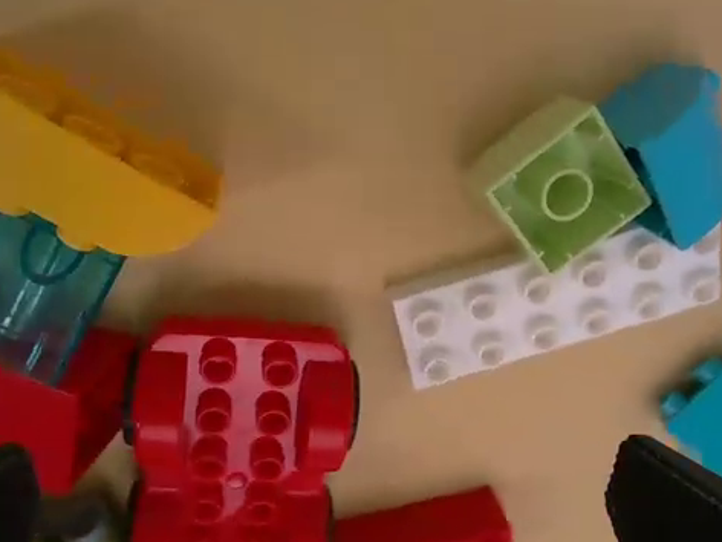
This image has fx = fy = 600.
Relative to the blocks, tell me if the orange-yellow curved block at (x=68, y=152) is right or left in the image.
left
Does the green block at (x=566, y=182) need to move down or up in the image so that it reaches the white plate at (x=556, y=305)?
down
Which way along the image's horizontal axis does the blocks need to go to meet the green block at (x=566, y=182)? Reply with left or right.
right
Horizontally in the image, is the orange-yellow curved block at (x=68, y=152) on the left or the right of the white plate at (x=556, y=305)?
left
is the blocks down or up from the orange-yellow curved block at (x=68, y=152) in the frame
down
